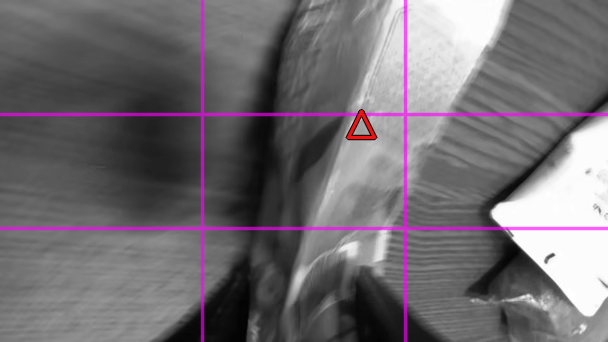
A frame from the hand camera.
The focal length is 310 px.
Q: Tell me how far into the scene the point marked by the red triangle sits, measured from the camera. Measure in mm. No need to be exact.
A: Its depth is about 74 millimeters.
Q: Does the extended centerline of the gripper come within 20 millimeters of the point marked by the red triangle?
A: no
